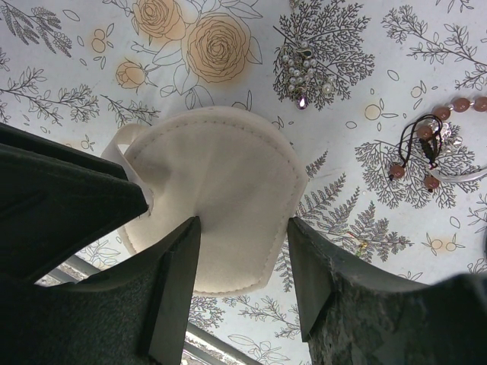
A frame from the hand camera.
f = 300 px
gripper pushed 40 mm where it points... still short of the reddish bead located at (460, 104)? yes
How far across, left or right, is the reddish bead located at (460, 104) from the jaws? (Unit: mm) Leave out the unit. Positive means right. 119
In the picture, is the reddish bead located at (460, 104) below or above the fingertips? above
